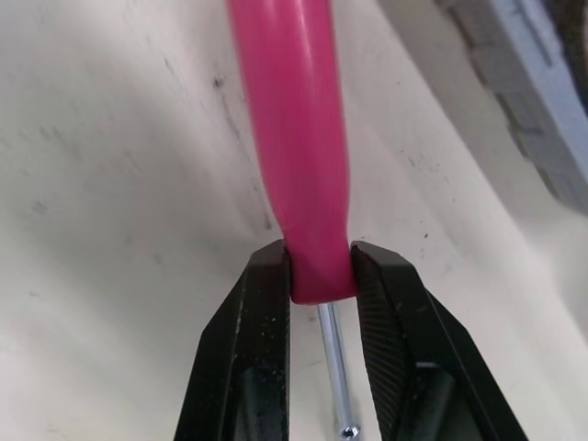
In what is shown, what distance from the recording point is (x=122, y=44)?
0.088 metres

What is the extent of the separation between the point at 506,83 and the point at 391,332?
0.064 meters

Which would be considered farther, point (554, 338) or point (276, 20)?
point (554, 338)

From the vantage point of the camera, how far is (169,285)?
0.107 metres

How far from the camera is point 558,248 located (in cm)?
11.0

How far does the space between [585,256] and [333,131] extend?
94mm

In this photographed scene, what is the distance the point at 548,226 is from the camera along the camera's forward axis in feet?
0.353

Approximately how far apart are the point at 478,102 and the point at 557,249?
0.055 meters

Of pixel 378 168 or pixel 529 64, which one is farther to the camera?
pixel 378 168

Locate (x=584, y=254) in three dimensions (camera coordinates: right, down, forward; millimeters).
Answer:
(91, 9, 111)

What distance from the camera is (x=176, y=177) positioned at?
0.323ft

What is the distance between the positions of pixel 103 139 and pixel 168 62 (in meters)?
0.027

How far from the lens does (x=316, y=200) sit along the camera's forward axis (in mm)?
83

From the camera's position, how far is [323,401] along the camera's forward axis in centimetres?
12.0

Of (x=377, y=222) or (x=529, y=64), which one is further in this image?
(x=377, y=222)

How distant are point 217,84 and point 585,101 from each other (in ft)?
0.278

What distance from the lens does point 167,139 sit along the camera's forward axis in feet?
0.313

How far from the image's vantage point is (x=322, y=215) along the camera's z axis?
0.085 meters

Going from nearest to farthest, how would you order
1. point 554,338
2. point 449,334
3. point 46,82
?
point 449,334 → point 46,82 → point 554,338

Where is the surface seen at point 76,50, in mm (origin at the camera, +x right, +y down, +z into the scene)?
(-54, -43, 88)

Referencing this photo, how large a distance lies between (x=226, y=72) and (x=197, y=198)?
0.113 ft

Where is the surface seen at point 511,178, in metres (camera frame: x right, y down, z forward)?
(0.063, -0.013, 0.102)

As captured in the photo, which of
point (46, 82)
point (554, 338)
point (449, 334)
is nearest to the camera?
point (449, 334)
